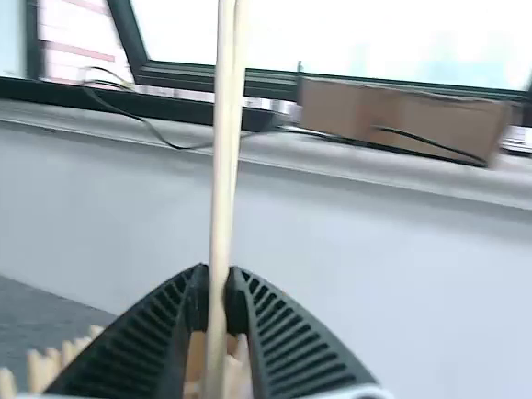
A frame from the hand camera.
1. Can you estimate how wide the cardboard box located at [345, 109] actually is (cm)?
A gripper closing on the cardboard box located at [345, 109] needs an opening of about 4.9 cm.
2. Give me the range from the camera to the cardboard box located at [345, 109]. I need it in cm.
The range from the camera to the cardboard box located at [345, 109] is 38.0 cm.
